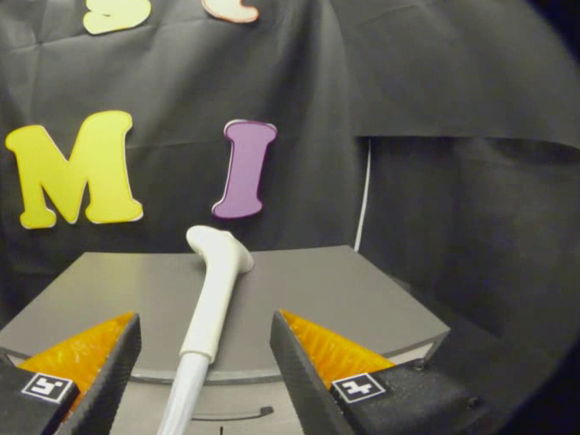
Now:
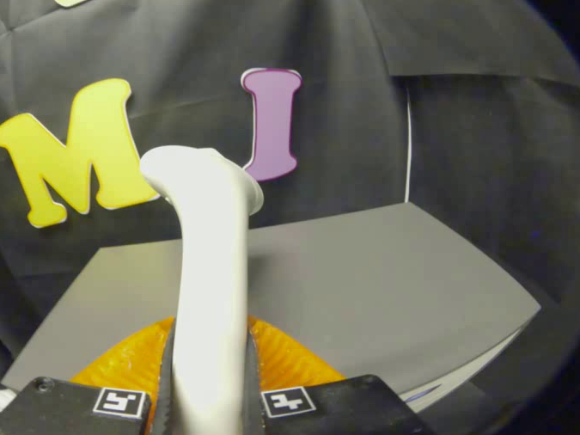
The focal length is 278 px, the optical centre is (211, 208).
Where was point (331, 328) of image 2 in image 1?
[254, 321]
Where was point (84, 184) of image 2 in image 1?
[77, 197]
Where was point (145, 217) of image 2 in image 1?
[124, 234]
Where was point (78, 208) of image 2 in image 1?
[67, 217]
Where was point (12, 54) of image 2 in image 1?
[36, 67]
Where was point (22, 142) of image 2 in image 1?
[30, 150]
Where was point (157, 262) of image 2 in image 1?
[128, 273]
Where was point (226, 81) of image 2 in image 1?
[212, 127]
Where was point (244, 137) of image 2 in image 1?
[219, 180]
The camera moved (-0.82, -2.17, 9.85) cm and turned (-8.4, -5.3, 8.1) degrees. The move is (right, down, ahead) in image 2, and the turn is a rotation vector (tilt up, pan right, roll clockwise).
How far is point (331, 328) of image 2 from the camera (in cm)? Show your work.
Same point in image 1: (254, 321)
Lens distortion: too large to triangulate
Depth by eye ≈ 19.1 cm
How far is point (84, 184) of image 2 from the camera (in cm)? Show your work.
Same point in image 1: (77, 197)
Lens distortion: too large to triangulate
Depth by eye ≈ 56.0 cm
